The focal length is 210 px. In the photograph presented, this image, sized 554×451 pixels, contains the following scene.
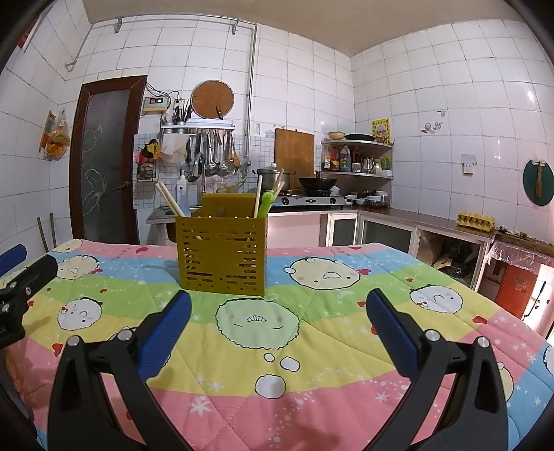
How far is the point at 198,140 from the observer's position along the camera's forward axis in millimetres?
1477

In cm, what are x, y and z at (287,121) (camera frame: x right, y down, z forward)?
(9.7, -101.7, 186.2)

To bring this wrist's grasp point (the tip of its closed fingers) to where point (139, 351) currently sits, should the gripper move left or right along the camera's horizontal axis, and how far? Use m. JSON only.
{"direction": "left", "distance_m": 0.049}

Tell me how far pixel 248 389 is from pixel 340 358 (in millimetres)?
104

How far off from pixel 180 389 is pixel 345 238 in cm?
165.3

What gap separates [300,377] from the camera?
0.172 metres

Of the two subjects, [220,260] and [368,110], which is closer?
[220,260]

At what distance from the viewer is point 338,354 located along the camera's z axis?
0.663 feet

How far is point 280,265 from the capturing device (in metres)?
0.457

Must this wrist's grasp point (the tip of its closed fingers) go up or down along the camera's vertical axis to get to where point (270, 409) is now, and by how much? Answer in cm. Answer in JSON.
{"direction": "down", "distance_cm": 11.9}

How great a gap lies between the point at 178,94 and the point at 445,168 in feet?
7.662

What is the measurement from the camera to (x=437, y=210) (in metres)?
1.499

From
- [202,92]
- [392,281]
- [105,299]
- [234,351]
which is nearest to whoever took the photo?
[234,351]

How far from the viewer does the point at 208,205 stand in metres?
0.397

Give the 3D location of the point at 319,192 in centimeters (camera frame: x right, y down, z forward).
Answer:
(33.0, -28.4, 166.0)

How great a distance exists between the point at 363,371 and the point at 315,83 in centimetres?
246.4

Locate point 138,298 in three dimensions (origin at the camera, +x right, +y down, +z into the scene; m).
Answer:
(-0.232, 0.117, 0.288)

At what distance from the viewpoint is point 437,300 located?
10.32 inches

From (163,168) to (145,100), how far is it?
1.976 ft

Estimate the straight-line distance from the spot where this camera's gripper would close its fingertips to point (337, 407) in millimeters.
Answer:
130

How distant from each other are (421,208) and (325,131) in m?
1.256

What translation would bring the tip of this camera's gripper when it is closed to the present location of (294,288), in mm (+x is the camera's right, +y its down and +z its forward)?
(28, 69, 235)

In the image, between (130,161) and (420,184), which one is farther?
(420,184)

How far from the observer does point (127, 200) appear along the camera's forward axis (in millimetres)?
1377

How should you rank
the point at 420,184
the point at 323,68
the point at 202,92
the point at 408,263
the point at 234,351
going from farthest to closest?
the point at 323,68 > the point at 420,184 > the point at 202,92 > the point at 408,263 > the point at 234,351

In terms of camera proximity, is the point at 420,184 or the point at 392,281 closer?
the point at 392,281

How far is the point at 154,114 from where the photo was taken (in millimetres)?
1320
